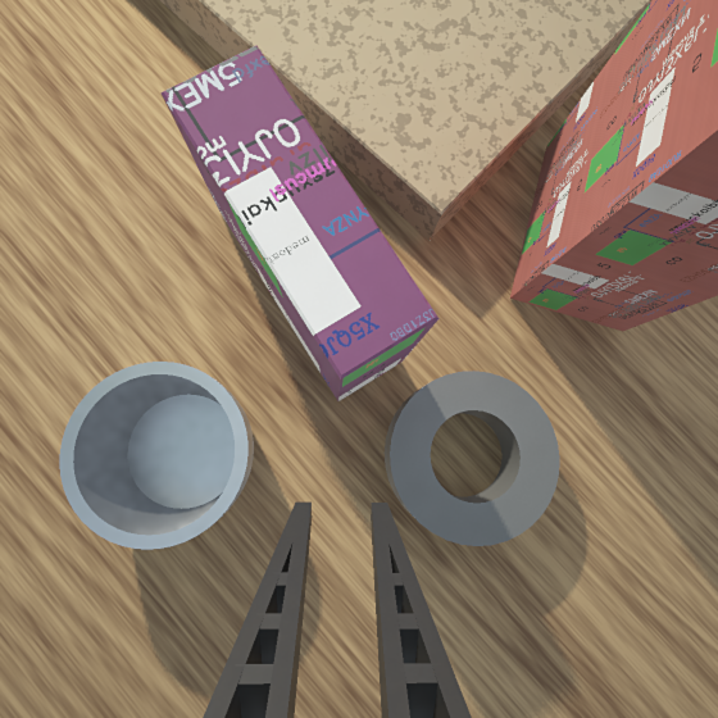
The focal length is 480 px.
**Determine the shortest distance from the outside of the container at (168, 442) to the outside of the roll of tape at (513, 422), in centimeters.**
4.7

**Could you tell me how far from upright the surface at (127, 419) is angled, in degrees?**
10

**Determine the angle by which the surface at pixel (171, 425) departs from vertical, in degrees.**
90

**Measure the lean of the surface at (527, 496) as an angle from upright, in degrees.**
90

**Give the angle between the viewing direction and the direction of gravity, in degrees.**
10

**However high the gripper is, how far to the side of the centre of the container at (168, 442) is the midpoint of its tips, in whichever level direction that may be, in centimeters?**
5.9

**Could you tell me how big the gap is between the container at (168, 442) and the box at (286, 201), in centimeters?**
3.0

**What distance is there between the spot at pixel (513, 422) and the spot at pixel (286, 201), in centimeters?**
10.8

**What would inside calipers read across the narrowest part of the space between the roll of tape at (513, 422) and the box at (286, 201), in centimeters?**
1.3

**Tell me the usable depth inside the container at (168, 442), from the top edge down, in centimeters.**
3.1

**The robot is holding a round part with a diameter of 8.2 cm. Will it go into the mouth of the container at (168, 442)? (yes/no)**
no

